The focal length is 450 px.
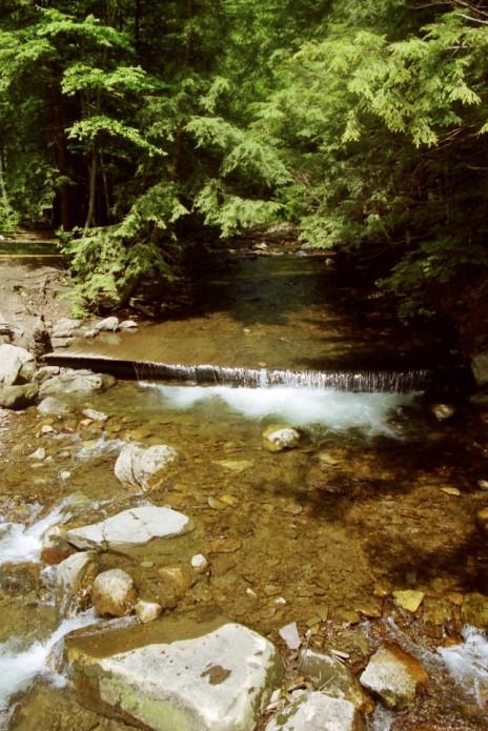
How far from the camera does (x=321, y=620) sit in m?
4.14

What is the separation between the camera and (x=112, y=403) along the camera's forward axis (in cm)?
855

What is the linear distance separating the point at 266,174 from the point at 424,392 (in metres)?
5.62

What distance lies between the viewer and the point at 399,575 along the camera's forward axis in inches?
181

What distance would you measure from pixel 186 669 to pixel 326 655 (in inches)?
45.5

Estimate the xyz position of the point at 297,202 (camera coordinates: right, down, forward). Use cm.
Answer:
(130, -399, 1088)

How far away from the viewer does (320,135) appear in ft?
27.8

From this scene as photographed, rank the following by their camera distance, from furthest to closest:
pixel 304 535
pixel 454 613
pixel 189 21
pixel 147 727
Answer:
pixel 189 21 > pixel 304 535 > pixel 454 613 > pixel 147 727

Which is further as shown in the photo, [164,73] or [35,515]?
[164,73]

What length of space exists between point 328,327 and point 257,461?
19.0ft

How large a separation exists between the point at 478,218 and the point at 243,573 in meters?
6.69

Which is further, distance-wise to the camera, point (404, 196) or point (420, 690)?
point (404, 196)

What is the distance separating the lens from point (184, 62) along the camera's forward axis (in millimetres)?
10529

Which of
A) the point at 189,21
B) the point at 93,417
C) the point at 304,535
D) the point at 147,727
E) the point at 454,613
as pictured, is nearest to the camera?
the point at 147,727

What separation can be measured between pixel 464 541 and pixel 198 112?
1013 cm

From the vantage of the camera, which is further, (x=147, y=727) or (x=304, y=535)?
(x=304, y=535)

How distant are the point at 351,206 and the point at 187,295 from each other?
7.12 m

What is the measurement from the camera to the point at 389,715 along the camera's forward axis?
11.1 ft

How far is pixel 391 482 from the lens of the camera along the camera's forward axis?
6098 millimetres

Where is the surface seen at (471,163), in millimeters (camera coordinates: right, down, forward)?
(3741, -3319, 7216)

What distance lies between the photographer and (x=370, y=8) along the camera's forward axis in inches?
380

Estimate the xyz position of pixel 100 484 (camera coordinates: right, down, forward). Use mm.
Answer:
(-1937, 1602, 6188)

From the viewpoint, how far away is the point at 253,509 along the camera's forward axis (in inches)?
222
